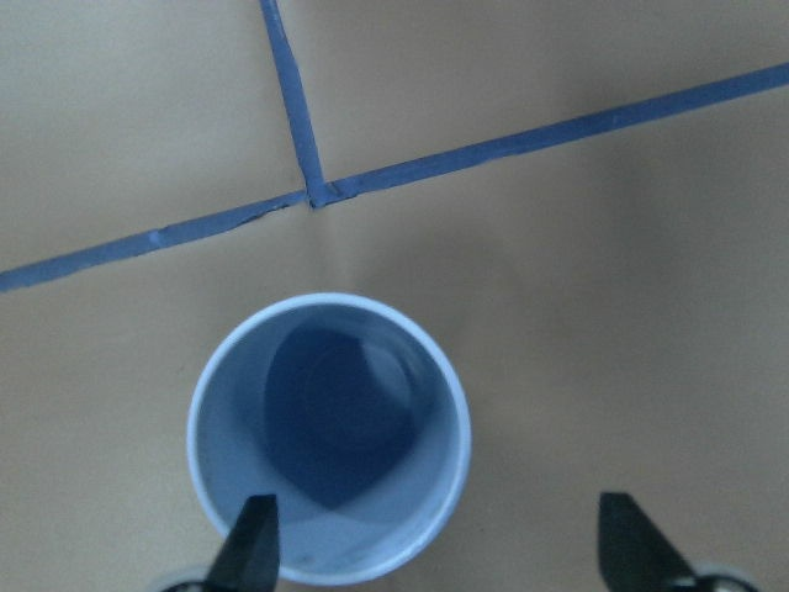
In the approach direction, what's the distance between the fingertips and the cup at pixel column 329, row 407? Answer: 10 centimetres.
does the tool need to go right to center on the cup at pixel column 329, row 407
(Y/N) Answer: N.
